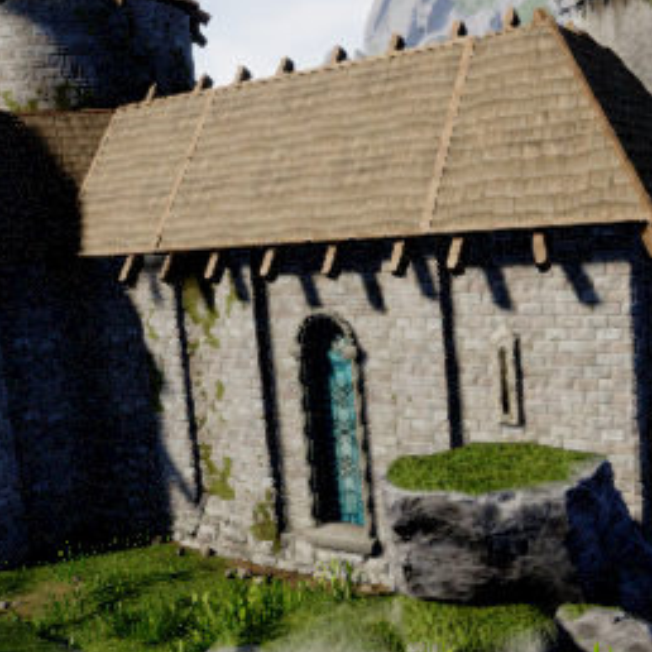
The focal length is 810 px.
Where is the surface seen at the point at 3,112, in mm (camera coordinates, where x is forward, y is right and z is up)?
(18532, -6811, 4633)

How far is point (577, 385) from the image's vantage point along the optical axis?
1161cm

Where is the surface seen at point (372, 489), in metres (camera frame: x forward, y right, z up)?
(14.24, 0.89, -2.85)

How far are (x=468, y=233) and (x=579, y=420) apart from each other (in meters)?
3.24

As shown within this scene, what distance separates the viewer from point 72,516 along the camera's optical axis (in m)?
18.1

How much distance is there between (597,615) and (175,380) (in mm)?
9865

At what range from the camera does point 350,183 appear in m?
13.7

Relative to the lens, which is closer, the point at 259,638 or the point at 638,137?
the point at 259,638

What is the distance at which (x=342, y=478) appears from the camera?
1503cm

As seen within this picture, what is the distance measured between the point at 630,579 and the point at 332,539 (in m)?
6.09

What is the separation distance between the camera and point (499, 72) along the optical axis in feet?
41.9

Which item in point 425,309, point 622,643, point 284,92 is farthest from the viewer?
point 284,92

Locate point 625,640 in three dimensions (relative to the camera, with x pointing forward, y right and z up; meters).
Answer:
(9.07, 3.51, -3.66)

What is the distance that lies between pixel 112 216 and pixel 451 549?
10.9 m

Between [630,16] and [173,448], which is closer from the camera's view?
[173,448]

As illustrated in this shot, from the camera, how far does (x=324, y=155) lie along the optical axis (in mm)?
14283

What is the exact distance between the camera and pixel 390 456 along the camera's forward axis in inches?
547

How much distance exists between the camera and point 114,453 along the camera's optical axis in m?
18.3

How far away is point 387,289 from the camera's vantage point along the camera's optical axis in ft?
43.3

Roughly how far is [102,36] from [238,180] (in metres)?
6.50

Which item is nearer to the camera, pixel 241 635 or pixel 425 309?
pixel 241 635

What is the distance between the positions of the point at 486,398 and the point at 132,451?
8.57 meters

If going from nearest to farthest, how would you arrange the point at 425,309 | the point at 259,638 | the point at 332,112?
the point at 259,638
the point at 425,309
the point at 332,112
